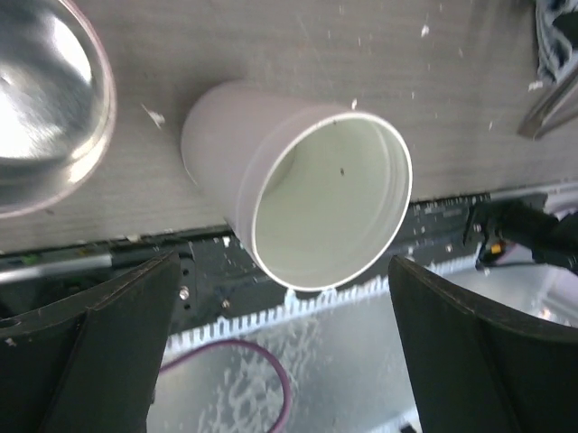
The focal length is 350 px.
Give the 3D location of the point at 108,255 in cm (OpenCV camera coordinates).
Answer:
(-15.3, 3.2, 29.9)

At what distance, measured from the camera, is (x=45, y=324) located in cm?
7.2

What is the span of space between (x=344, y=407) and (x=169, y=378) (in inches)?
12.94

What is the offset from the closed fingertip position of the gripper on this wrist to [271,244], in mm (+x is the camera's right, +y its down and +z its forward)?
(-10, 1, 100)

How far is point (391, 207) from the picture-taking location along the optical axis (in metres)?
0.23

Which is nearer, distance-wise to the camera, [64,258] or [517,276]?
[64,258]

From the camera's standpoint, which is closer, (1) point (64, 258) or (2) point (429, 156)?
(1) point (64, 258)

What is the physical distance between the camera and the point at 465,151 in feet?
1.53

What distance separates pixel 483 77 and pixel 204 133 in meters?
0.37

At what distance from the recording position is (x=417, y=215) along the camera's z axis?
1.549 ft

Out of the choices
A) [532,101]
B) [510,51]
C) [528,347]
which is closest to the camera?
[528,347]

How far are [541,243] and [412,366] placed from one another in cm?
49.4

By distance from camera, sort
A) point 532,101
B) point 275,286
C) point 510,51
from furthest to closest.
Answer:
point 532,101 → point 510,51 → point 275,286

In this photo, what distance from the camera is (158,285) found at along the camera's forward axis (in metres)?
0.12

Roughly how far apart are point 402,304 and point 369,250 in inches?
3.96

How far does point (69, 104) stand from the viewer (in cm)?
24.1

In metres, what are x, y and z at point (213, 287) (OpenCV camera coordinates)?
(-0.077, 0.070, 0.360)

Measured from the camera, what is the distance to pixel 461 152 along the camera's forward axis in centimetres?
46.4

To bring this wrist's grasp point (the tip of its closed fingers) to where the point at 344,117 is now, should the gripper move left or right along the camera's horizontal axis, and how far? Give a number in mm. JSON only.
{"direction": "right", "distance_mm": 28}

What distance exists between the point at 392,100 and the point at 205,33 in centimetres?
20.5

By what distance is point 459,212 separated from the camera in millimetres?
516

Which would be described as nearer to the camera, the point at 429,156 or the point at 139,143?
the point at 139,143

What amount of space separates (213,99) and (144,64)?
55mm

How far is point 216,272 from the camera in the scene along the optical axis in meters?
0.36

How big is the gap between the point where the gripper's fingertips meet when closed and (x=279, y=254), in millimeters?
83

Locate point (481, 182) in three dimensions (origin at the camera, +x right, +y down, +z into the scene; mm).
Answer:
(281, -52, 514)

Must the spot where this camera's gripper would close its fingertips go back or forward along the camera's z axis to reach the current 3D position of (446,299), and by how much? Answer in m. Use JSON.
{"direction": "back", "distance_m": 0.054}
